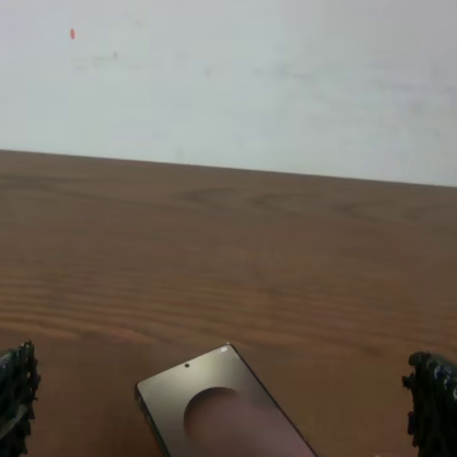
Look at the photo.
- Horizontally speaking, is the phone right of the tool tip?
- Nope.
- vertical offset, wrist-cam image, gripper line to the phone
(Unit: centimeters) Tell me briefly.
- Jog 15.5 cm down.
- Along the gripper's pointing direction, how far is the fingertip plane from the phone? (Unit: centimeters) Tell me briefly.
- Around 11.7 cm to go.
